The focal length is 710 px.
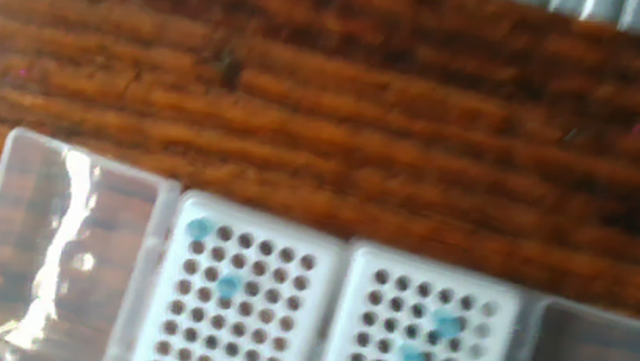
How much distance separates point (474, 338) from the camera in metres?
0.337

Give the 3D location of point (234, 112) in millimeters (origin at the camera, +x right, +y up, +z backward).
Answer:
(-47, 38, -389)

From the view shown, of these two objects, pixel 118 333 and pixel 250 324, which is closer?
pixel 250 324

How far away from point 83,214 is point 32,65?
8.6 cm

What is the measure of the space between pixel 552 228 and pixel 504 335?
85 millimetres

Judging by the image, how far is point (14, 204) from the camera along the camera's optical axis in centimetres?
37.9

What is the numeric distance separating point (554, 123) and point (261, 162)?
0.530ft

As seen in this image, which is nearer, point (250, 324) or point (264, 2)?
point (250, 324)

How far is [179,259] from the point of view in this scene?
33.2 centimetres

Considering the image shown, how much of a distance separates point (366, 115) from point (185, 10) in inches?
4.49

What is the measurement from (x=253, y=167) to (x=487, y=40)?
0.476 feet

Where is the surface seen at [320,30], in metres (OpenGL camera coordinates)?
(0.000, 0.082, -0.391)

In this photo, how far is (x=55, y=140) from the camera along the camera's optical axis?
0.383 m

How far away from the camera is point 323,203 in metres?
0.390

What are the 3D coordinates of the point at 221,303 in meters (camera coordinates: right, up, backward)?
(-0.046, -0.058, -0.332)

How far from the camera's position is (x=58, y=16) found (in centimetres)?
38.5

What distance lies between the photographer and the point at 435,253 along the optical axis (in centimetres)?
39.2

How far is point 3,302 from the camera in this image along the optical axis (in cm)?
37.9

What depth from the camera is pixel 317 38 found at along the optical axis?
0.391m
